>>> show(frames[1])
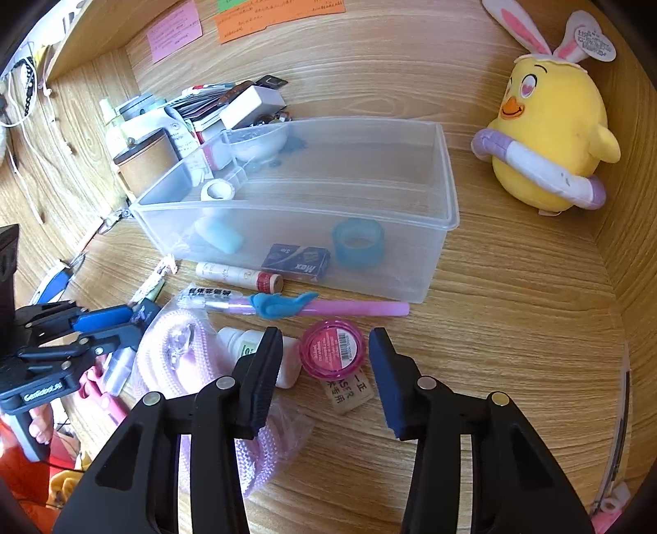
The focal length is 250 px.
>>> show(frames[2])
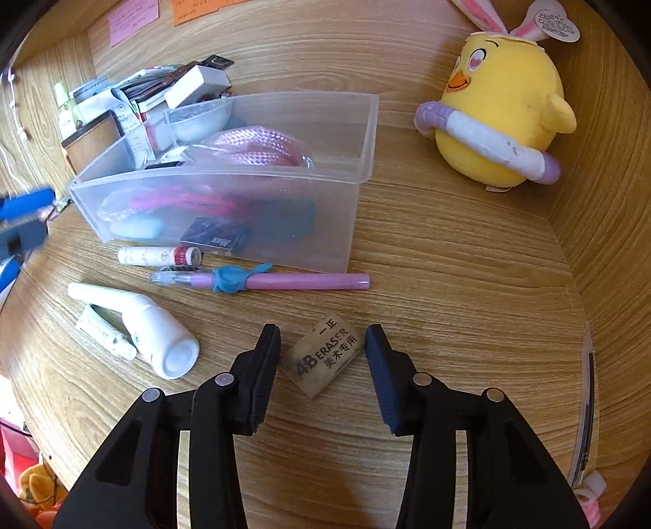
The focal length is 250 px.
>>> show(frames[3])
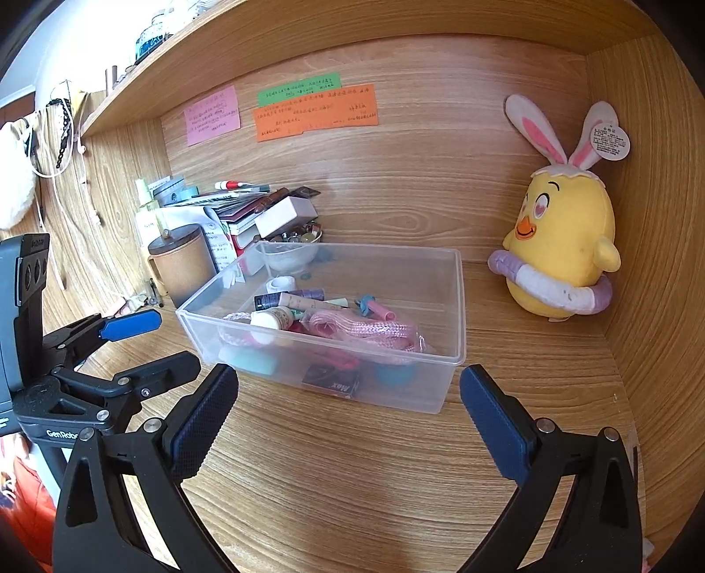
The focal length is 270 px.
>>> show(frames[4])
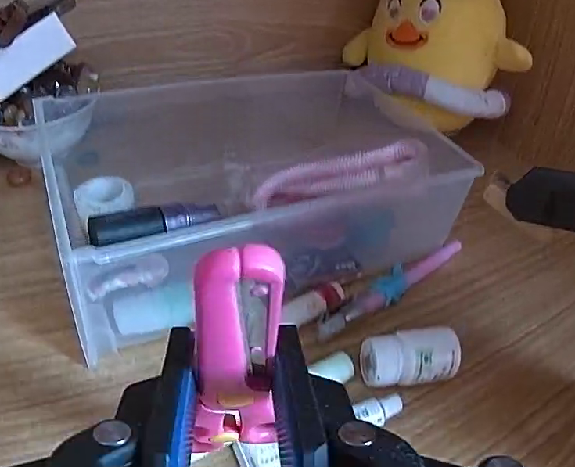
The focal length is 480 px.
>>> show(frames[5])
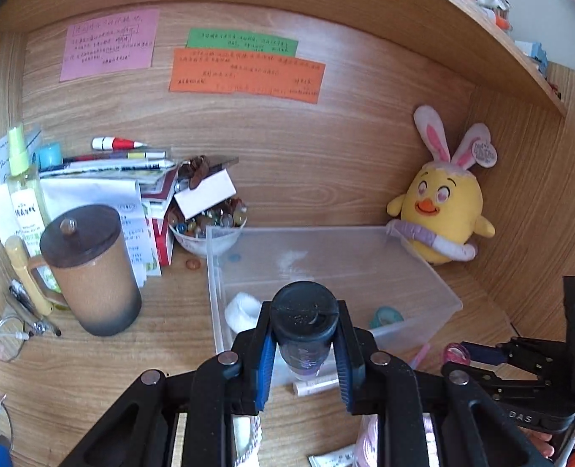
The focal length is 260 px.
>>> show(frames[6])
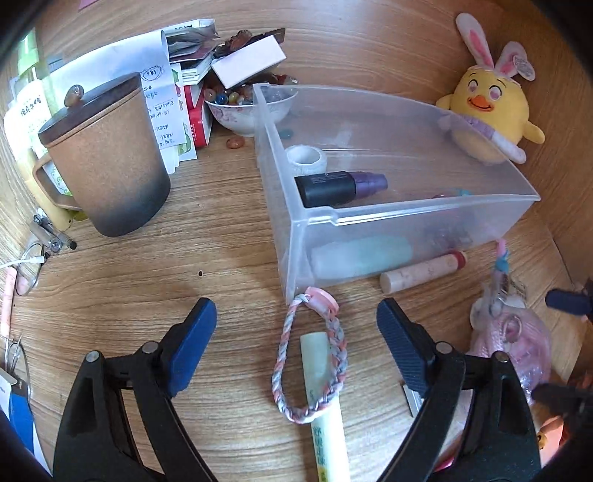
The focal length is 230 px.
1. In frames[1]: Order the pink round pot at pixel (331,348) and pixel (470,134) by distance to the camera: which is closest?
pink round pot at pixel (331,348)
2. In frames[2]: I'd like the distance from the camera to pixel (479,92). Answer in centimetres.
13.8
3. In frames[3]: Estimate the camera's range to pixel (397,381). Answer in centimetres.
18.7
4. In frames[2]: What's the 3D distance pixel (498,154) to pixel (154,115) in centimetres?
41.7
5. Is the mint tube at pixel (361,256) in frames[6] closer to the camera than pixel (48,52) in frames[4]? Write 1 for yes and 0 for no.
1
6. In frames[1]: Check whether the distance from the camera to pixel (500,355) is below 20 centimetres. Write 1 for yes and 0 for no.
1
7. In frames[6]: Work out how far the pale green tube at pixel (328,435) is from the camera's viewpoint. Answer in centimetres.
8.1
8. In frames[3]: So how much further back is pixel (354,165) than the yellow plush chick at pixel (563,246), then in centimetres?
17.9
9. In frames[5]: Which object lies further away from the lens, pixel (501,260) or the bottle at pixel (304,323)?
pixel (501,260)
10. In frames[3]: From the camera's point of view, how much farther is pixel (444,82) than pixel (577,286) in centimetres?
6.9
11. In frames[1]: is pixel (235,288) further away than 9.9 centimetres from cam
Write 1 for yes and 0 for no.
1
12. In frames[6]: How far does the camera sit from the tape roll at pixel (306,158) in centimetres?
18.6
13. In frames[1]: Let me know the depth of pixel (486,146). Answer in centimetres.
18.1
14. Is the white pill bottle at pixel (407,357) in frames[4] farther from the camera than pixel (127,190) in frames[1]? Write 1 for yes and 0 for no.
0
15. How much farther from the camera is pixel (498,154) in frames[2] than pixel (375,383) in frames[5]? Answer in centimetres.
7.0
